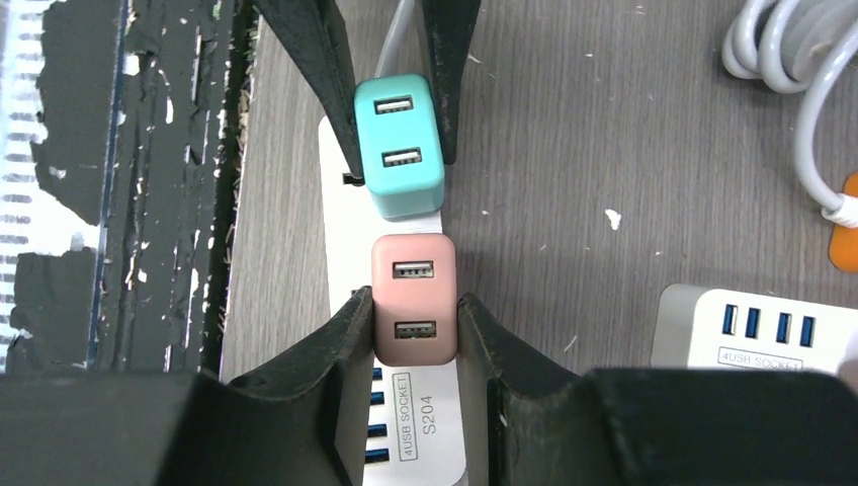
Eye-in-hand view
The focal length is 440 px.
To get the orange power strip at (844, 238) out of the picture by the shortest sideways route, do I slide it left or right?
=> right
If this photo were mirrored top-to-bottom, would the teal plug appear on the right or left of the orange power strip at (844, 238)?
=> left
